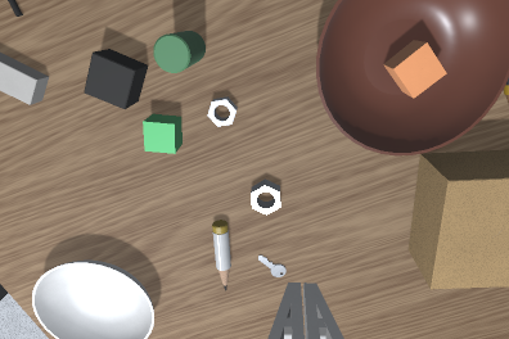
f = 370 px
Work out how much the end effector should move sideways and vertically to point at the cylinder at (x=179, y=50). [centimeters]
left by 8.8 cm, up by 4.2 cm
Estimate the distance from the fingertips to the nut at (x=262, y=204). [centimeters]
31.0 cm
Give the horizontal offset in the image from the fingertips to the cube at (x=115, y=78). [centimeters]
left by 15.7 cm
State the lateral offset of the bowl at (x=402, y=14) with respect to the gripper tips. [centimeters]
right by 10.2 cm
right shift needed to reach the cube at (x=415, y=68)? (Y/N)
Y
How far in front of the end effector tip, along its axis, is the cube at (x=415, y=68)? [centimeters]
25.8 cm
